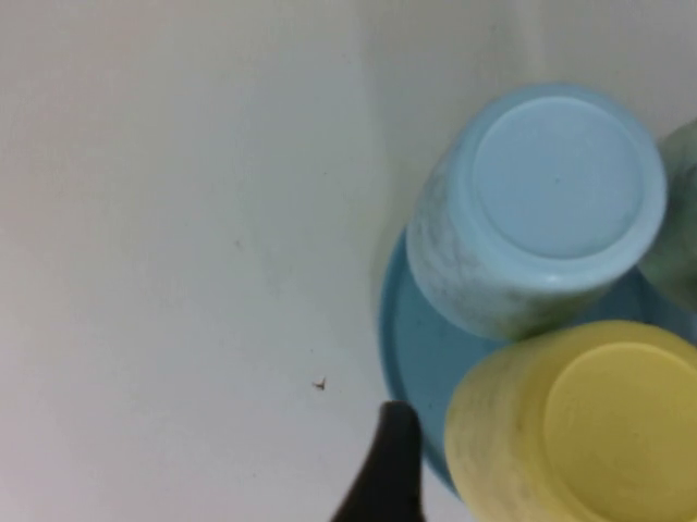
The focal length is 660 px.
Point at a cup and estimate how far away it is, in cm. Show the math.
Position in the image: (540, 206)
Endpoints: (459, 137), (608, 286)
Size in the image = sqrt((608 - 459)^2 + (286 - 137)^2) = 211 px
Real size ≈ 5.8 cm
Depth = focal length * real size / size in the image = 660 * 5.8 / 211 = 18.1 cm
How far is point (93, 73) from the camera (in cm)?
33.7
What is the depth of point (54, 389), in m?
0.308
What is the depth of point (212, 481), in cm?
30.2
